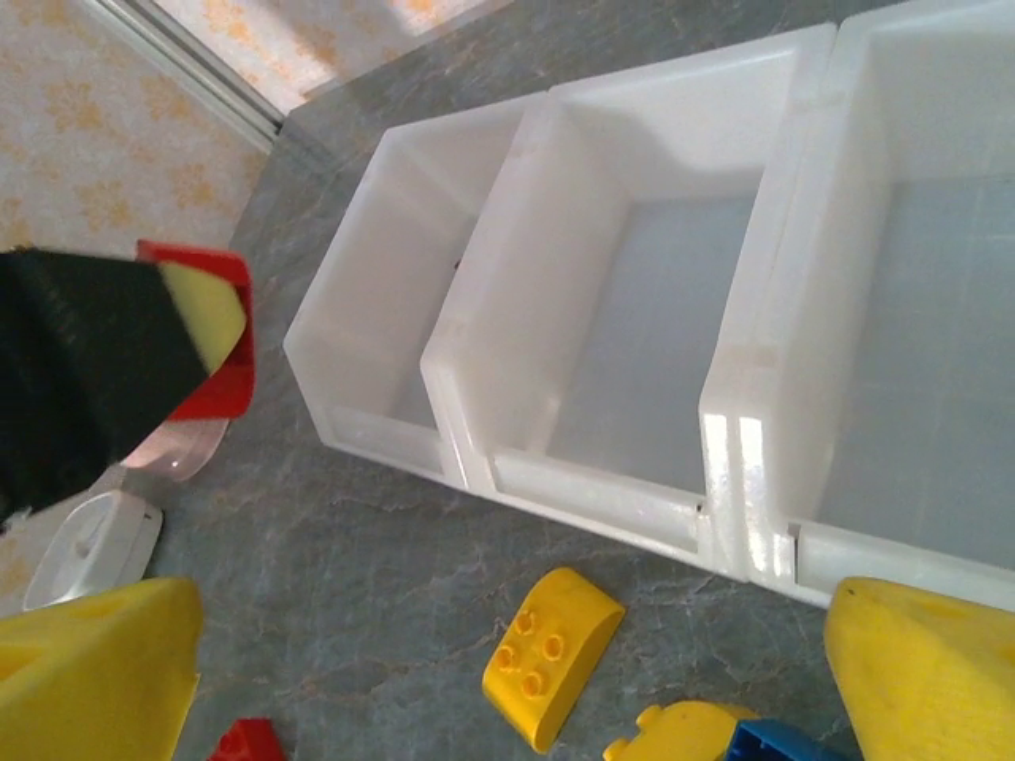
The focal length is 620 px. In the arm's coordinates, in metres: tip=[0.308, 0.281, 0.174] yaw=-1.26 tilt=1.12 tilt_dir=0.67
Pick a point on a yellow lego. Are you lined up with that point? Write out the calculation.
Yellow lego: pixel (541, 666)
Spot straight below the gripper: (793, 683)
Offset right in the picture ≈ -0.085 m
Offset up in the picture ≈ 0.009 m
Picture right, in the arm's axes = (cos(yaw), sin(yaw)) = (cos(-1.26), sin(-1.26)) = (0.306, -0.952)
Picture up, in the arm's axes = (-sin(yaw), cos(yaw)) = (0.952, 0.306)
Move = offset right × picture right + offset up × picture up = -0.085 × (0.306, -0.952) + 0.009 × (0.952, 0.306) = (-0.017, 0.084) m
Target = tip + move = (0.308, 0.281) + (-0.017, 0.084) = (0.291, 0.365) m
Distance to move = √((-0.017)² + 0.084²) = 0.086 m
Lined up (within 0.02 m)? 0.086 ≥ 0.02, so no
